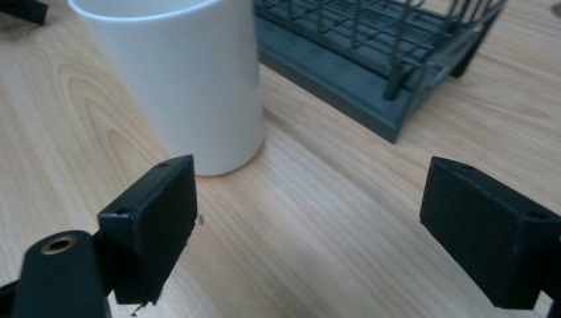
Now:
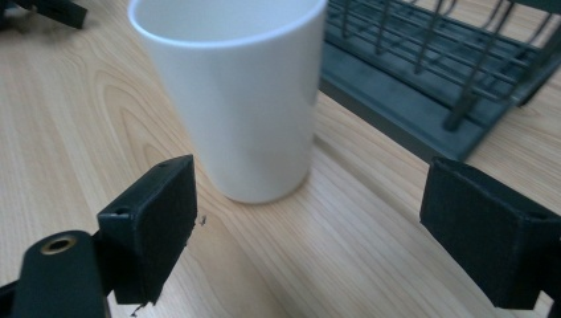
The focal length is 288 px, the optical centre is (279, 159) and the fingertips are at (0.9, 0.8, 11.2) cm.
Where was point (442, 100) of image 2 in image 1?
[382, 72]
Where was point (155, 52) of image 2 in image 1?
[96, 30]
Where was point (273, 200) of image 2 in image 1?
[229, 172]
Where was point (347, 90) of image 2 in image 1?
[297, 69]
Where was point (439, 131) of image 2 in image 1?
[381, 101]
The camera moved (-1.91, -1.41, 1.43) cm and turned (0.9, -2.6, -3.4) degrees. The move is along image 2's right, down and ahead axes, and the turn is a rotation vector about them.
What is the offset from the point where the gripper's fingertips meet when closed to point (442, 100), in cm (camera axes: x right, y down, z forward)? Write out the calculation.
Same point in image 1: (382, 72)
Lens distortion: small
Corrected for the turn = (382, 72) rotated by (-0.9, 2.6, 3.4) degrees = (401, 82)
Disparity in x = 401 - 442 = -41 px
Pixels from centre = 401 - 279 = 122 px
Depth = (focal length * move right - pixels from centre * move ahead) / disparity = (288 * (-1.91) - 122 * 1.43) / (-41) = (-550.08 - 174.46) / (-41) = -724.54 / (-41) = 17.7 cm
Right of the camera = (x - centre x) * depth / focal length = (442 - 279) * 17.7 / 288 = 10.0 cm
Down from the camera = (y - centre y) * depth / focal length = (100 - 159) * 17.7 / 288 = -3.6 cm
From the fingertips = (right, down, depth) - fingertips = (10.0, -3.6, 17.7) - (0.9, 0.8, 11.2) = (9.1, -4.4, 6.5) cm
Would closing now pinch that exact spot? no
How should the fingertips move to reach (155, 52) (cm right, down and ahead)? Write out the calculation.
Same point in image 1: (96, 30)
Lens distortion: small
Corrected for the turn = (96, 30) rotated by (-0.9, 2.6, 3.4) degrees = (123, 29)
Disparity in x = 123 - 155 = -32 px
Pixels from centre = 123 - 279 = -156 px
Depth = (focal length * move right - pixels from centre * move ahead) / disparity = (288 * (-1.91) - (-156) * 1.43) / (-32) = (-550.08 - (-223.08)) / (-32) = -327 / (-32) = 10.2 cm
Right of the camera = (x - centre x) * depth / focal length = (155 - 279) * 10.2 / 288 = -4.4 cm
Down from the camera = (y - centre y) * depth / focal length = (52 - 159) * 10.2 / 288 = -3.8 cm
From the fingertips = (right, down, depth) - fingertips = (-4.4, -3.8, 10.2) - (0.9, 0.8, 11.2) = (-5.3, -4.6, -1.0) cm
Would closing now pinch that exact spot? no
